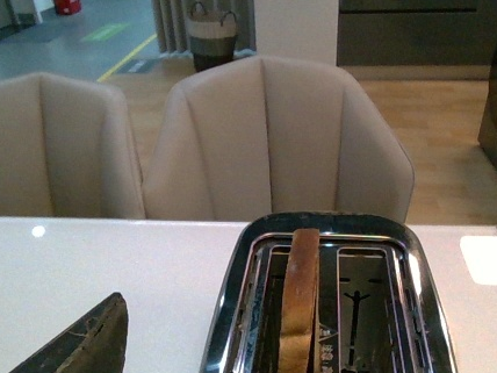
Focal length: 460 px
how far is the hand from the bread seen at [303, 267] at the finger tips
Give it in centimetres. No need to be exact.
20 cm
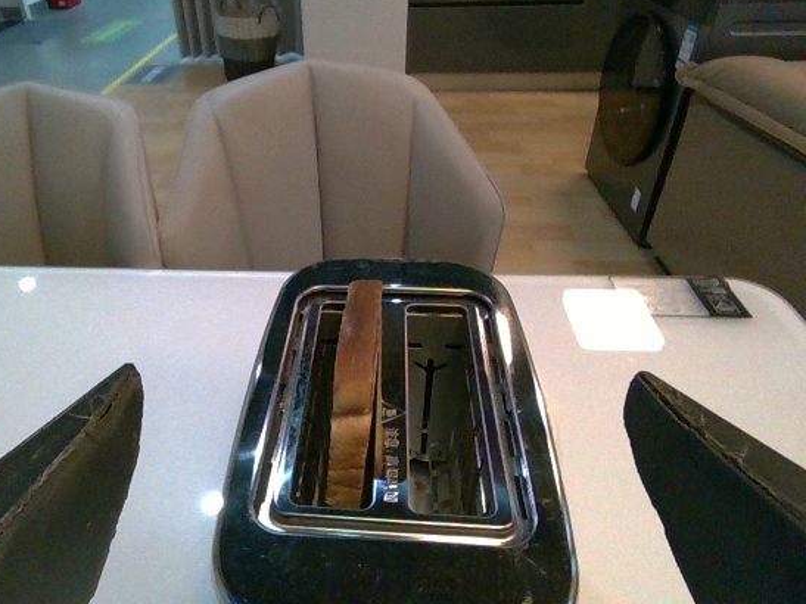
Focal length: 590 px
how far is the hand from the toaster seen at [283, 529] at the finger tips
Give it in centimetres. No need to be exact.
17 cm
